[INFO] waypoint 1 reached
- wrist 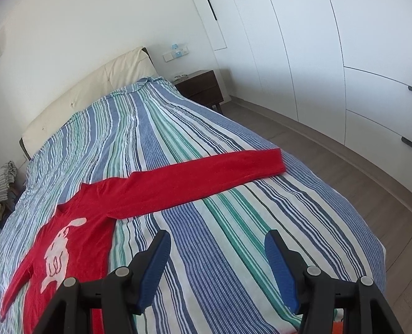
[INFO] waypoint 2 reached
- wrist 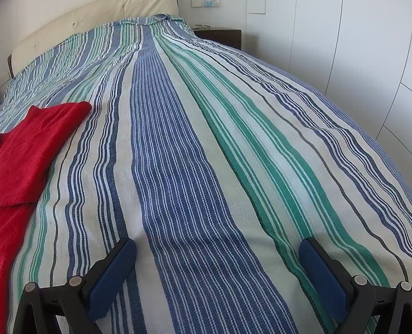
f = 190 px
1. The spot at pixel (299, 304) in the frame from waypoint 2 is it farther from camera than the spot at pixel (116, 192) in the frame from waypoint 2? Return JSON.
{"result": false}
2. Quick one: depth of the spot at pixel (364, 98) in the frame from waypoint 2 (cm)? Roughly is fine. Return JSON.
{"result_cm": 58}
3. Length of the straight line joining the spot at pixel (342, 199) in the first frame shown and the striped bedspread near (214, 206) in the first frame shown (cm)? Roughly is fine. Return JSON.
{"result_cm": 19}
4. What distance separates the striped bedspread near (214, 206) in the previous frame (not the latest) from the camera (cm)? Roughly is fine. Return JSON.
{"result_cm": 27}
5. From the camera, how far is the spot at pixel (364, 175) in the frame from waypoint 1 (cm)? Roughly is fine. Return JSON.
{"result_cm": 70}
